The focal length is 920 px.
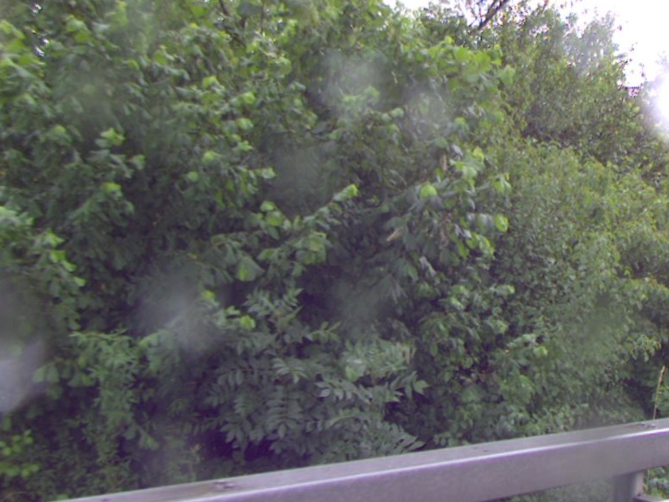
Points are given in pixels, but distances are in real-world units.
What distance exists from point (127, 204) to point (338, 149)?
1.23 meters

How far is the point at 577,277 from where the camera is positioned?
554cm

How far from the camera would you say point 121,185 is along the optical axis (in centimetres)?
507

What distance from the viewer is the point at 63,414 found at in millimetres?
4784

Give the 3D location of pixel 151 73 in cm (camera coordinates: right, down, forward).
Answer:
(-93, -87, 485)

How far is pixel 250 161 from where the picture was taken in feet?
18.1

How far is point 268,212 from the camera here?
5.26 meters

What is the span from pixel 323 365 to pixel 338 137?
1.37 metres

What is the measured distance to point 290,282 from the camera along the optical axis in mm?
4753

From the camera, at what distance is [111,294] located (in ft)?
16.8

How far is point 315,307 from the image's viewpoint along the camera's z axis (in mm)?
5661

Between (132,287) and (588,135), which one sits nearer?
(132,287)

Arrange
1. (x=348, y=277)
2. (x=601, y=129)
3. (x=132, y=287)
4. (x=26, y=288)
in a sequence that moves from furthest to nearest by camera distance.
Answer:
(x=601, y=129) → (x=348, y=277) → (x=132, y=287) → (x=26, y=288)

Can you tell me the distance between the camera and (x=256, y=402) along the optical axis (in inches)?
179

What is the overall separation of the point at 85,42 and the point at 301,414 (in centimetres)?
192

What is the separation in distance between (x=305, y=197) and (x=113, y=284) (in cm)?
123

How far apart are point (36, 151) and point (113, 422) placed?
1.56 m

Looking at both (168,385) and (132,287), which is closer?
(168,385)

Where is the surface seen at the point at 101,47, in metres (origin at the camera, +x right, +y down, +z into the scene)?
(-1.08, -0.91, 4.42)

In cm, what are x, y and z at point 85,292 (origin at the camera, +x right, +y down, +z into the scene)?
(-127, 21, 479)

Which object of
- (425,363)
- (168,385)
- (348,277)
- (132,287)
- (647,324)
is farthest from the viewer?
(647,324)

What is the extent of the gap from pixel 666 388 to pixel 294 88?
3.10 m

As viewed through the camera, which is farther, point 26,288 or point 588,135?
point 588,135
